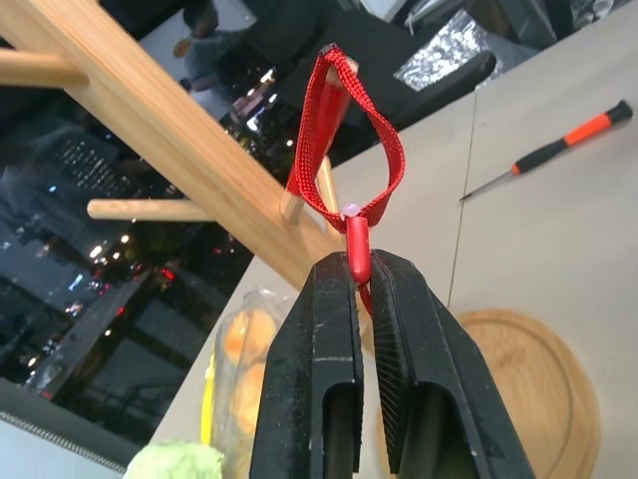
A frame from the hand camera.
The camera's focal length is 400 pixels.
[INFO] depth of point (x=310, y=178): 12.4 centimeters
[INFO] point (x=348, y=86) range from camera: 10.0 centimeters
[INFO] which farther point (x=551, y=462) or point (x=494, y=402): point (x=551, y=462)
[INFO] distance from camera to point (x=237, y=288): 66.1 centimeters
[INFO] depth to point (x=71, y=52): 11.9 centimeters
[INFO] camera depth of point (x=220, y=370): 43.5 centimeters
[INFO] point (x=220, y=370) / point (x=494, y=402) distance: 41.6 centimeters
